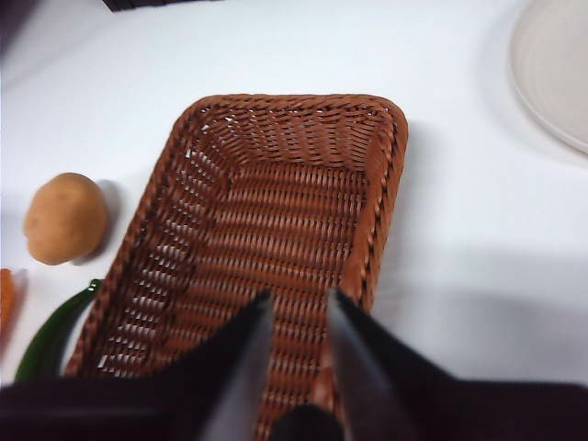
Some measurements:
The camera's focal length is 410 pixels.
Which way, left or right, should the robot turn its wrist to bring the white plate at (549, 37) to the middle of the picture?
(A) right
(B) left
(A)
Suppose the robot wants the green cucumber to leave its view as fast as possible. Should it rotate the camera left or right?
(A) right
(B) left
(A)
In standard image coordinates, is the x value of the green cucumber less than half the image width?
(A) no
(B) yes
(B)
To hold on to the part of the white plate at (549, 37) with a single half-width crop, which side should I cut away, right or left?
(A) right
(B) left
(B)
